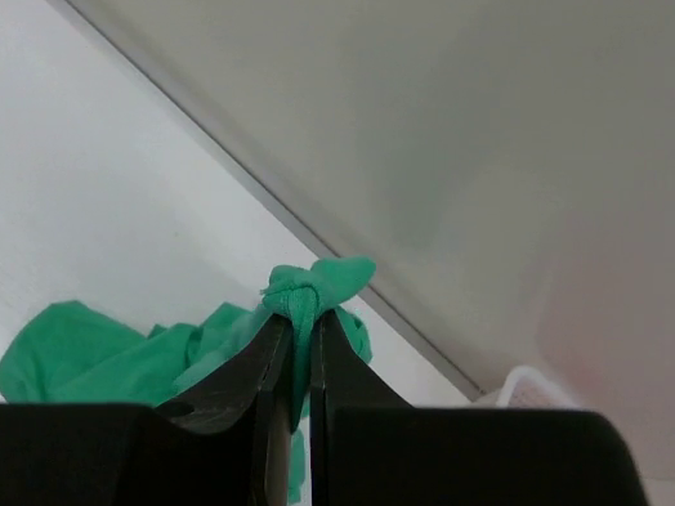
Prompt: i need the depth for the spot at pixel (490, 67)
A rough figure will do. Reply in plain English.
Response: Its depth is about 0.38 m.

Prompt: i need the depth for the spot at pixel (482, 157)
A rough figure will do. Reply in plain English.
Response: Its depth is about 0.45 m.

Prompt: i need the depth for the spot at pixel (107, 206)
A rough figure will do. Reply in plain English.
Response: Its depth is about 0.52 m.

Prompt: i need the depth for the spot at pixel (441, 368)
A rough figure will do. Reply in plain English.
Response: Its depth is about 0.69 m.

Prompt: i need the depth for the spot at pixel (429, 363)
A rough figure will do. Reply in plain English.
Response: Its depth is about 0.68 m.

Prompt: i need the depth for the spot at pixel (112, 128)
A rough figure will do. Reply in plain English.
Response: Its depth is about 0.55 m.

